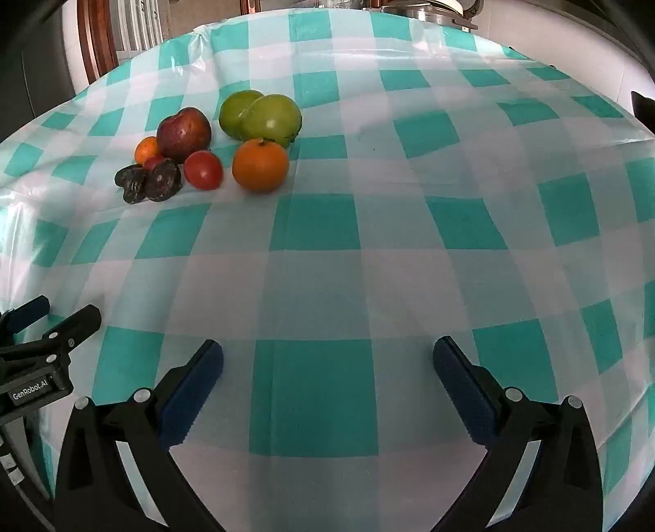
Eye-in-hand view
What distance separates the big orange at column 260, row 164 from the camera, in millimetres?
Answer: 161 millimetres
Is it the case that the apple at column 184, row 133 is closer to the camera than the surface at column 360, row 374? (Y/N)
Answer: N
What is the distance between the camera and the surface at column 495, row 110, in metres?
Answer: 0.166 metres
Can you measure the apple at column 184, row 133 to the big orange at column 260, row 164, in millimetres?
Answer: 128 millimetres
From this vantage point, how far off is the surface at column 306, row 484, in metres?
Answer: 0.077 metres
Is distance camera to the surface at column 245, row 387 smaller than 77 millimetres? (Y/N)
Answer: N
